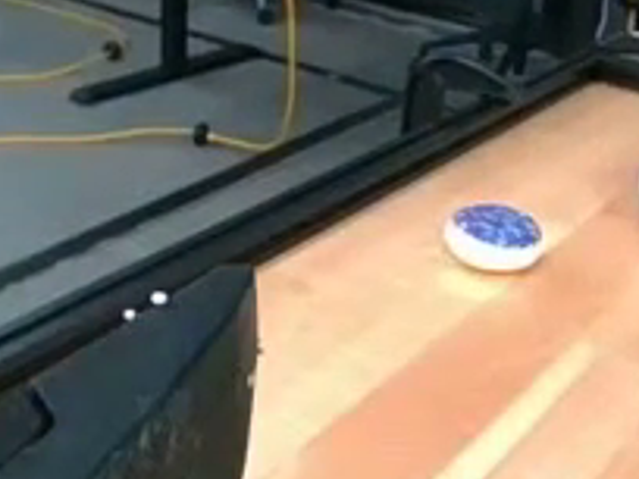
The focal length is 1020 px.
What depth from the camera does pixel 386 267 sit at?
1.683ft

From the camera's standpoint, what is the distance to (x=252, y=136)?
2.923m

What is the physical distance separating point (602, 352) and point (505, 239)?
8.4 cm

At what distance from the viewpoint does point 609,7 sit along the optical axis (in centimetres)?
205.3

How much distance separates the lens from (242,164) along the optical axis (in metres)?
2.696

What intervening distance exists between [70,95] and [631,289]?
108.64 inches

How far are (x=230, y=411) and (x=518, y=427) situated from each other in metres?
0.328

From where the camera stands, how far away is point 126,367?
0.081 meters

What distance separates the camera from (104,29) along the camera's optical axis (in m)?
3.658

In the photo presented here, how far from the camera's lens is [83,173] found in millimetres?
2596

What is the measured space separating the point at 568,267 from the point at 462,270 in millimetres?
58

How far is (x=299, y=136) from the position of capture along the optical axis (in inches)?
115.40

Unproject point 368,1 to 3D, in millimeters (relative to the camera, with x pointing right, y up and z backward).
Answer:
(210, 1018, -4262)

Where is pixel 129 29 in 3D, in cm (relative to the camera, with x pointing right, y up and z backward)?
(-68.3, 76.4, -367.9)

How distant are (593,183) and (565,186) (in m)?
0.021

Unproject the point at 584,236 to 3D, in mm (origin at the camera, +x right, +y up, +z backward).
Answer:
(147, 2, -554)

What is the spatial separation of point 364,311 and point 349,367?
4.7 cm

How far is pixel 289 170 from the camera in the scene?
2741 millimetres
